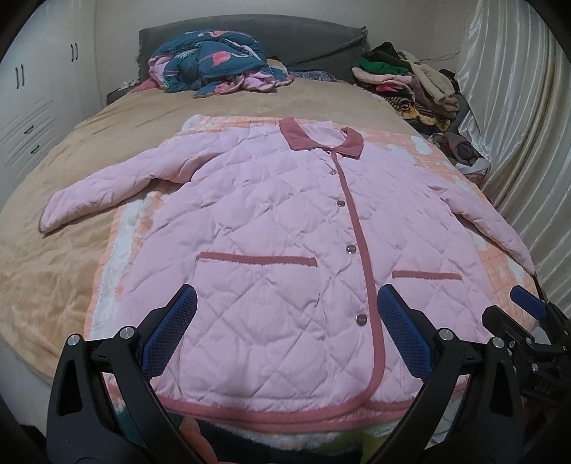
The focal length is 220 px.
(1) Roughly how far is point <226, 62> from point <130, 92> in the actual scene?
Solution: 101.0 centimeters
(2) Give the pixel coordinates of the pink quilted jacket.
Solution: <271, 228>
